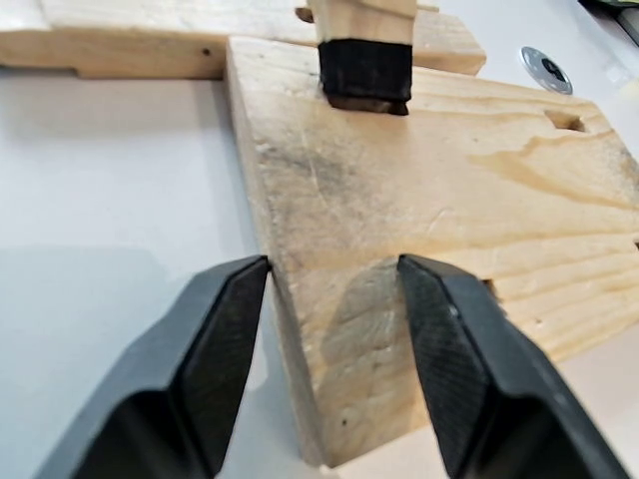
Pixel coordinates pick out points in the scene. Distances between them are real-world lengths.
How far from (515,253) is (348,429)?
3.69 inches

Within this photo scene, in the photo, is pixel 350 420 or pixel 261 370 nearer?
pixel 350 420

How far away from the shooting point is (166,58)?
0.13m

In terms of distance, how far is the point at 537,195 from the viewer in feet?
0.47

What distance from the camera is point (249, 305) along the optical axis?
3.16 inches

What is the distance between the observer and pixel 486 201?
129 mm

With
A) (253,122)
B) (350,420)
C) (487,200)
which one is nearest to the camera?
(350,420)

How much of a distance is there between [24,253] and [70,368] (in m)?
0.04

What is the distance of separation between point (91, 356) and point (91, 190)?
60 mm

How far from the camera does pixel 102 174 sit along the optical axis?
11.6cm

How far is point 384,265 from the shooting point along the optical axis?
100 mm

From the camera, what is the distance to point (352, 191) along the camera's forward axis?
0.349ft

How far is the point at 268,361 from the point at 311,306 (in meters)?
0.04

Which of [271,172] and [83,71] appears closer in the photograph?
[271,172]

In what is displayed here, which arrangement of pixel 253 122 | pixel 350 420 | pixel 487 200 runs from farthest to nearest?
pixel 487 200
pixel 253 122
pixel 350 420

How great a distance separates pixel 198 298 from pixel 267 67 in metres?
0.10

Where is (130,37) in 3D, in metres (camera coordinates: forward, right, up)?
(0.118, -0.077, 0.085)

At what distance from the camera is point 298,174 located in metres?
0.10

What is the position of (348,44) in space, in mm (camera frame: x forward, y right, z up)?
(118, 9, 81)

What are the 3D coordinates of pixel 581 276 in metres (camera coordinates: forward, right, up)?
(0.131, 0.111, -0.010)

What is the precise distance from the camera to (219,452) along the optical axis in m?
0.07

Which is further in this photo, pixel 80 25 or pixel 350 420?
pixel 80 25

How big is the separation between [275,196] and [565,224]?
0.14m
